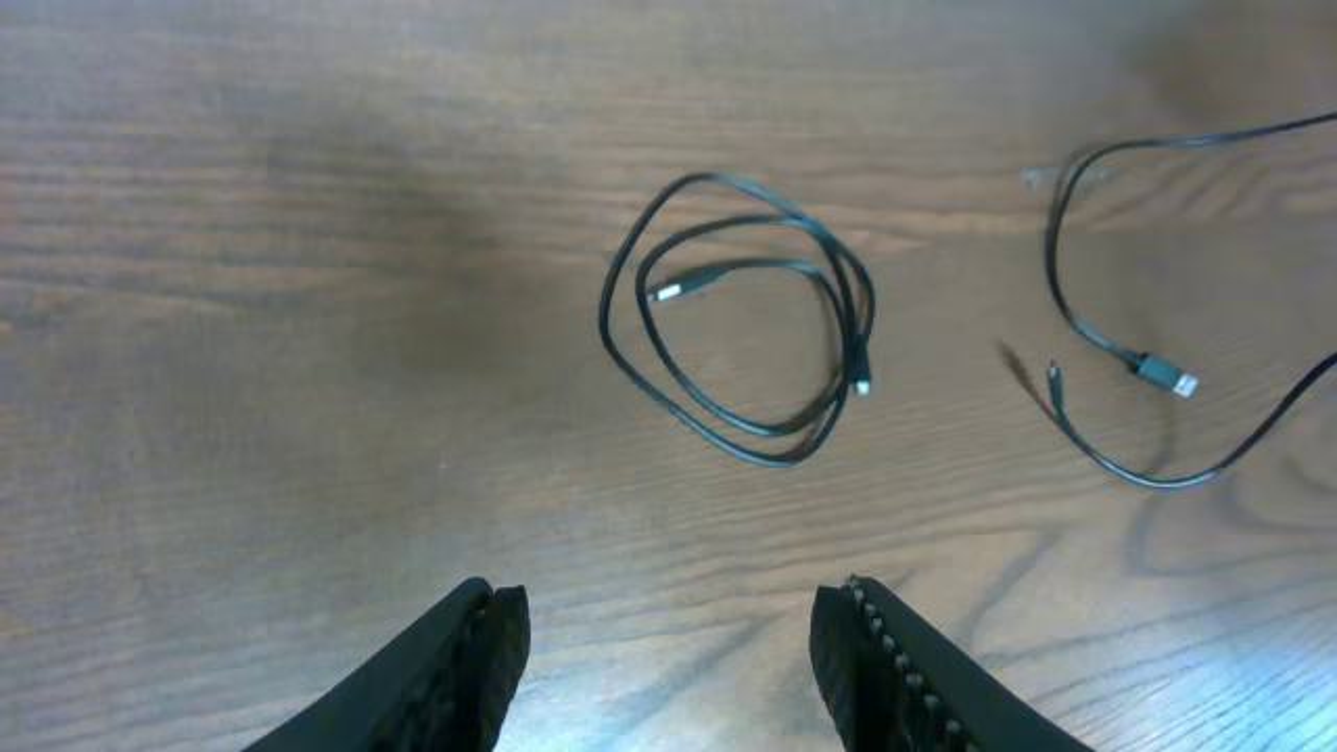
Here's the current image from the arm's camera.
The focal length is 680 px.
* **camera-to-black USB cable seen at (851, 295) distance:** 0.39 m.
